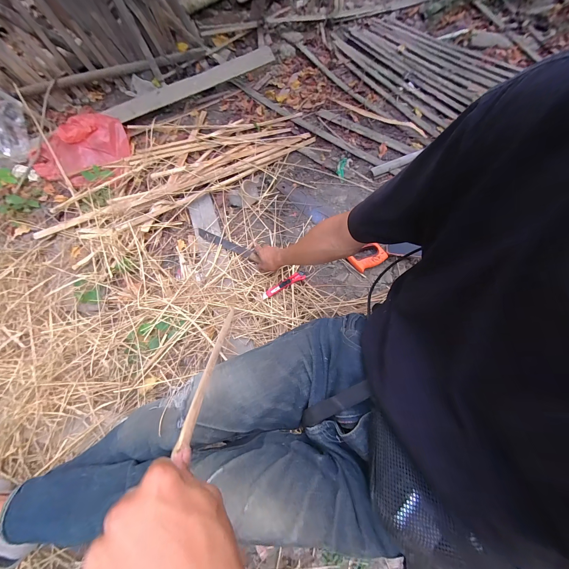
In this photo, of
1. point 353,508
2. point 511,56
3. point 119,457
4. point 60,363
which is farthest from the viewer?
point 511,56

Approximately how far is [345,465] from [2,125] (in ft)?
5.55

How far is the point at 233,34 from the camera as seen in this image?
1198mm

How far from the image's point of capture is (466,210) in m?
0.26

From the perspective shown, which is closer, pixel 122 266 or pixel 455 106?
pixel 122 266

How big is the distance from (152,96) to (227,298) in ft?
3.32

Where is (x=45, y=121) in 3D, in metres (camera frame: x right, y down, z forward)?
(-1.026, -0.700, 1.033)

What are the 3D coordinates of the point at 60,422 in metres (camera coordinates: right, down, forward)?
(-0.603, 0.370, 0.646)

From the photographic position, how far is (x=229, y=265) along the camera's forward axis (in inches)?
32.63

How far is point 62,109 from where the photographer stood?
109.3cm

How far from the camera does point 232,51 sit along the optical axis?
1.20 metres

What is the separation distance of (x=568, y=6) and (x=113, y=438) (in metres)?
2.67

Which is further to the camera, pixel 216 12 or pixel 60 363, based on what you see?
pixel 216 12

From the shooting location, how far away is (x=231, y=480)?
1.315 feet

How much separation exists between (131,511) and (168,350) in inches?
25.19

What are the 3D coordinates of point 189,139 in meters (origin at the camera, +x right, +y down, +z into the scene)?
(-0.407, -0.622, 1.028)

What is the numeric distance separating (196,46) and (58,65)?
58.2 cm

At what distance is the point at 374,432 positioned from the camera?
34.1 centimetres

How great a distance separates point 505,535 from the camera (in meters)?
0.24

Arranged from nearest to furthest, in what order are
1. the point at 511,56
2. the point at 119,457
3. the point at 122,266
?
the point at 119,457, the point at 122,266, the point at 511,56

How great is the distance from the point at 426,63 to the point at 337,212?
0.98m

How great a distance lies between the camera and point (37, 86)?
101.5 centimetres

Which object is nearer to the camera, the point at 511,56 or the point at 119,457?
the point at 119,457
